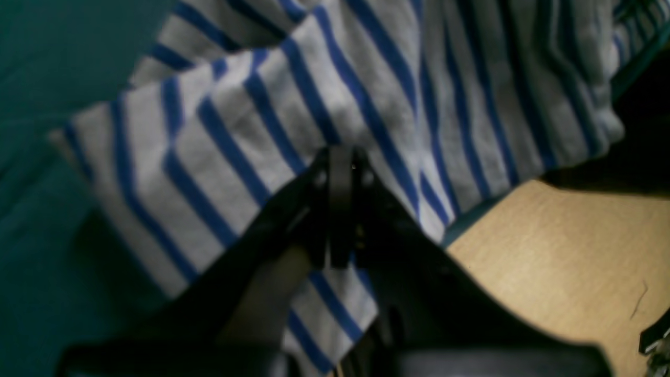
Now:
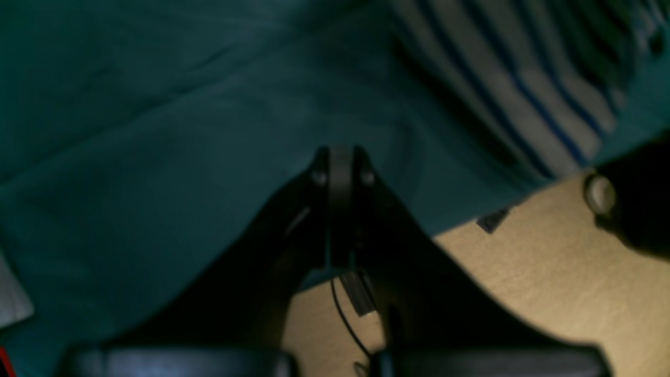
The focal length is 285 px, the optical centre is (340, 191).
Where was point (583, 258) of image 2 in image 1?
[517, 204]
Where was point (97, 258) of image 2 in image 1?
out of view
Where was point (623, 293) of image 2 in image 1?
[555, 224]
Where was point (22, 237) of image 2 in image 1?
out of view
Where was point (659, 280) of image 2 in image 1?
[581, 204]
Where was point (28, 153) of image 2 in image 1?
out of view
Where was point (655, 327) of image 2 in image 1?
[587, 245]
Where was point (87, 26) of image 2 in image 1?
out of view
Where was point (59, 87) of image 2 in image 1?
out of view
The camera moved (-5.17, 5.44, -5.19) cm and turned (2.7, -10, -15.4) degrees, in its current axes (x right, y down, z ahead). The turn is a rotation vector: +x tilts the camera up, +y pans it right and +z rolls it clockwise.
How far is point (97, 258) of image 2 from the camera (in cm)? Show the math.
Same point in image 1: out of view, so can't triangulate
Depth by eye ≈ 22.2 cm
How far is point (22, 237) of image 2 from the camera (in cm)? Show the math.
Same point in image 1: out of view, so can't triangulate
Depth by eye ≈ 22.5 cm
